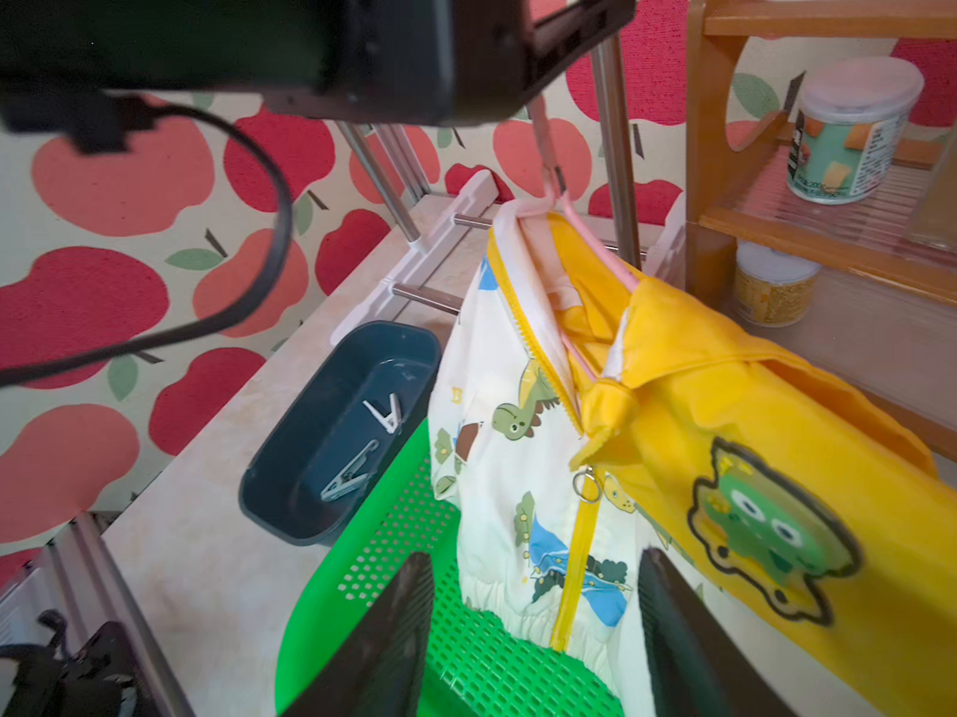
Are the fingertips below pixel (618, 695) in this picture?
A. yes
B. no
B
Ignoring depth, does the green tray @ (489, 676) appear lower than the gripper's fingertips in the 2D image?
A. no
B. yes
B
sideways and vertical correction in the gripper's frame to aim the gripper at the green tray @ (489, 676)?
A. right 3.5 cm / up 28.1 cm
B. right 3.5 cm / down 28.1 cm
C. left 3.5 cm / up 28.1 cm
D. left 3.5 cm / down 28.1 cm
D
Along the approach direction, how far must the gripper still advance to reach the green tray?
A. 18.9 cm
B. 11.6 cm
B
